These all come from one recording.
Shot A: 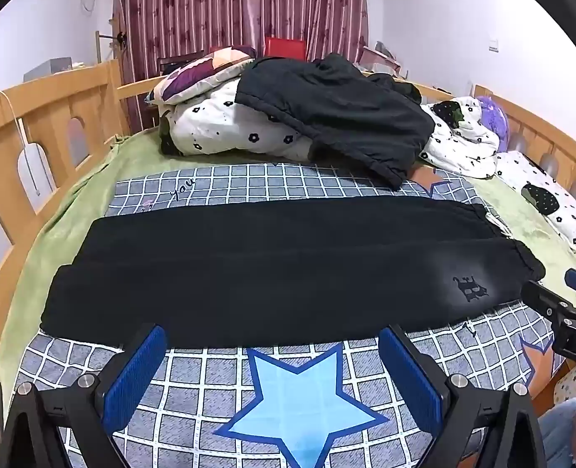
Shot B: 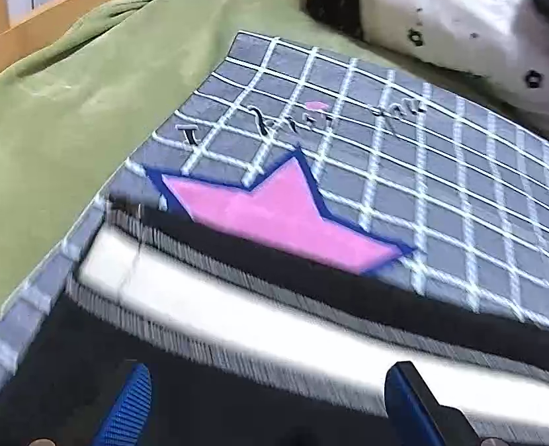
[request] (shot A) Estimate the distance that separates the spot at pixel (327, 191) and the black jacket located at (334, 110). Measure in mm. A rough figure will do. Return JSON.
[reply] {"result_mm": 205}
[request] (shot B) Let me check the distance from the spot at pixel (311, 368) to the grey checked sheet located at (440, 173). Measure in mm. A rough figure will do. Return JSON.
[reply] {"result_mm": 238}
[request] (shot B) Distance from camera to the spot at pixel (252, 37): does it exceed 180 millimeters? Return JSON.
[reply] {"result": true}
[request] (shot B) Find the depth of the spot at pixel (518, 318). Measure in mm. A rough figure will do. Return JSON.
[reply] {"result_mm": 242}
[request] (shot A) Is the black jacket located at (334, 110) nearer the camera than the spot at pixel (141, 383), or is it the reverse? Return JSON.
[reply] {"result": "spot at pixel (141, 383)"}
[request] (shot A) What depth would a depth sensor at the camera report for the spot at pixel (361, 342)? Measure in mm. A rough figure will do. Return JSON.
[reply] {"result_mm": 286}
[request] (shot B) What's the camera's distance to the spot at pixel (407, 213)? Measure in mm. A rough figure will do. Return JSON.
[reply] {"result_mm": 292}
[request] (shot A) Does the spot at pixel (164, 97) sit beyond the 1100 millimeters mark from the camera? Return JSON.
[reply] {"result": false}
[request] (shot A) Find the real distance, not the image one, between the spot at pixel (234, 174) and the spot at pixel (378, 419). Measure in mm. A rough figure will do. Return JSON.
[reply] {"result_mm": 551}
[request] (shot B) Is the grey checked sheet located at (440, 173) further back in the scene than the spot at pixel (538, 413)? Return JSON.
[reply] {"result": true}
